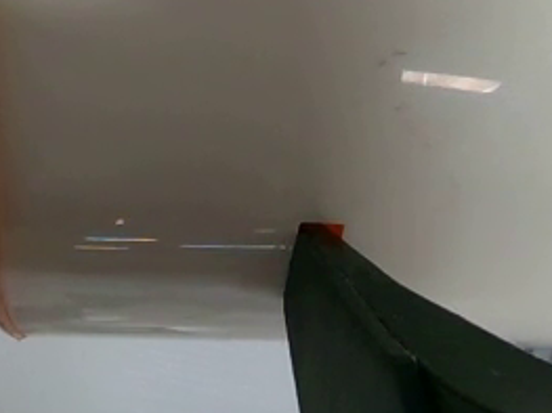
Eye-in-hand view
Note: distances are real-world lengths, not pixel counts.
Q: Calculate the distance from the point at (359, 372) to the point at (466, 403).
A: The distance separating the point at (359, 372) and the point at (466, 403) is roughly 30 mm.
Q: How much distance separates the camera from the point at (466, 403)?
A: The point at (466, 403) has a depth from the camera of 75 mm.
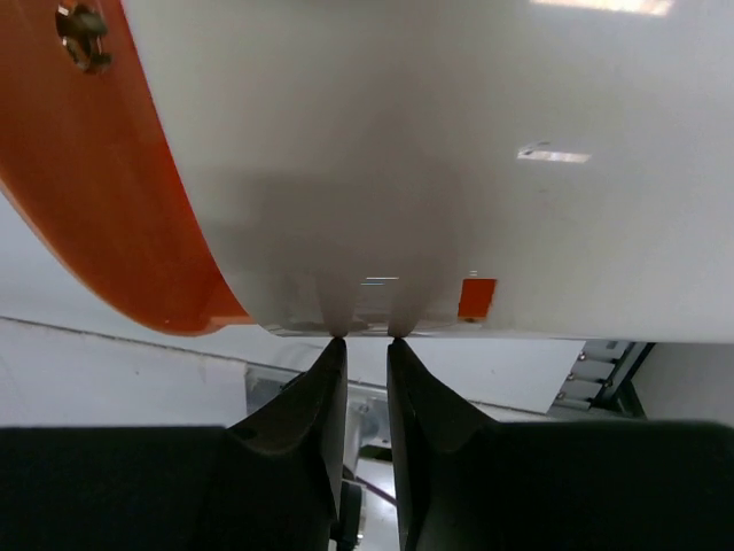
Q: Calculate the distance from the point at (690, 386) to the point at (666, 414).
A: The distance separating the point at (690, 386) and the point at (666, 414) is roughly 44 mm.
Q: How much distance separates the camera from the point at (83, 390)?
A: The point at (83, 390) has a depth from the camera of 529 mm.
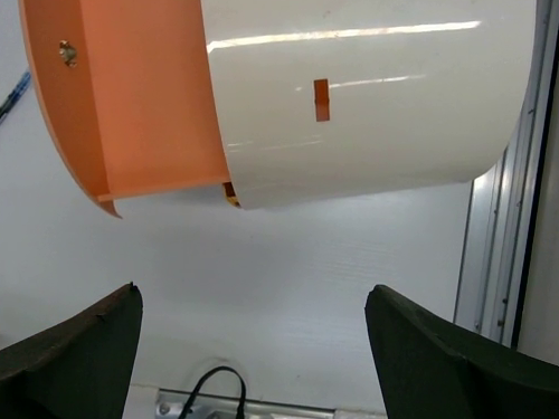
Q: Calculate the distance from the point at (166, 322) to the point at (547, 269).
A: The distance separating the point at (166, 322) and the point at (547, 269) is roughly 424 mm.
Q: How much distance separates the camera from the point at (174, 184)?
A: The point at (174, 184) has a depth from the camera of 276 mm.
